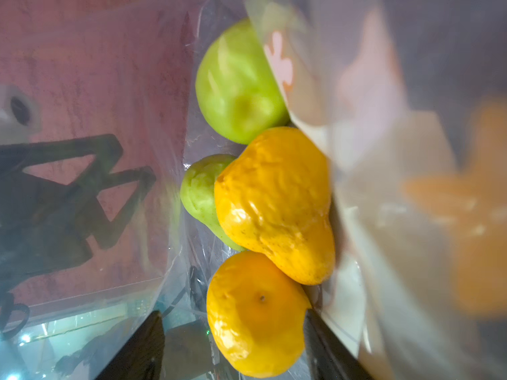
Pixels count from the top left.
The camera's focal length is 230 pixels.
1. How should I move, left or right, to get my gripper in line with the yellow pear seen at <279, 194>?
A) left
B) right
B
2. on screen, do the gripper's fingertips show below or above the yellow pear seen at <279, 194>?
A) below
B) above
A
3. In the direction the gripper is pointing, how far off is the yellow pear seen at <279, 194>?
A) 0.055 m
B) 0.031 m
B
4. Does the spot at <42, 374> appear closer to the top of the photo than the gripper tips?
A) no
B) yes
A
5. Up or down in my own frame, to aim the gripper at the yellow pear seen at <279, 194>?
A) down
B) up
B
